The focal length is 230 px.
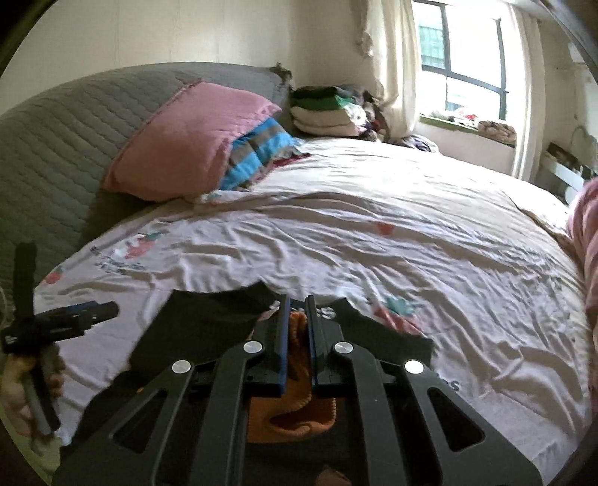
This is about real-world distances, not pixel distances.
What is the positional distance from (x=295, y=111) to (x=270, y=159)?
1.046 meters

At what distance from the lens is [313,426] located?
0.299 ft

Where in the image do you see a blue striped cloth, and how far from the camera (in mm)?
(258, 149), 728 mm

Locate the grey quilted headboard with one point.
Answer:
[56, 142]

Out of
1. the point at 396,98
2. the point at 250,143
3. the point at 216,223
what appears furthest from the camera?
the point at 396,98

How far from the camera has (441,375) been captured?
22.1 cm

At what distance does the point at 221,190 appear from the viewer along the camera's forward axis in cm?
62.3

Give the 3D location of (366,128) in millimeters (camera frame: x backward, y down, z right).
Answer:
(-1570, -918, 546)

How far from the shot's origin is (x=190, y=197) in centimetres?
61.9

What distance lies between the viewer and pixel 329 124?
4.901ft

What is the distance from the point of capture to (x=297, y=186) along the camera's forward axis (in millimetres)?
745

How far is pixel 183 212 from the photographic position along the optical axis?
1.963 ft

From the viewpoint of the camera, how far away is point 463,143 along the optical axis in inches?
72.47

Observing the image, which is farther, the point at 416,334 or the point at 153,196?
the point at 153,196

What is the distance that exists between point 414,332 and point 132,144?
93.8 cm

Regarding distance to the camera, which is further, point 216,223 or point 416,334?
point 216,223

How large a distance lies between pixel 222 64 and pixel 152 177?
1.013m

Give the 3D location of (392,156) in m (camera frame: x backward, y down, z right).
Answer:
(-1.073, -0.469, 0.502)

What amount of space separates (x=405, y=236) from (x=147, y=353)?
521mm
